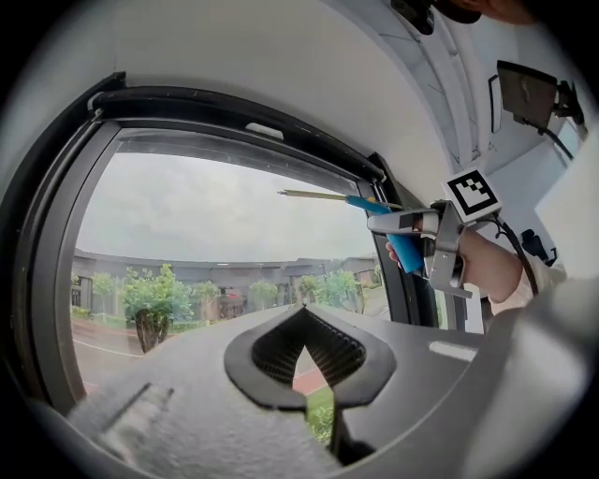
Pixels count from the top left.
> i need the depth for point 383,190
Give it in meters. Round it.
0.45 m
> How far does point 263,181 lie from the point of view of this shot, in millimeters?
324 mm
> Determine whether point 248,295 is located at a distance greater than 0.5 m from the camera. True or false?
false
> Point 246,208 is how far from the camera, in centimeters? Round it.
29 cm
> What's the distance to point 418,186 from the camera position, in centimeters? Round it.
74 cm
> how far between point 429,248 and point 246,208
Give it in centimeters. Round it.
33 cm
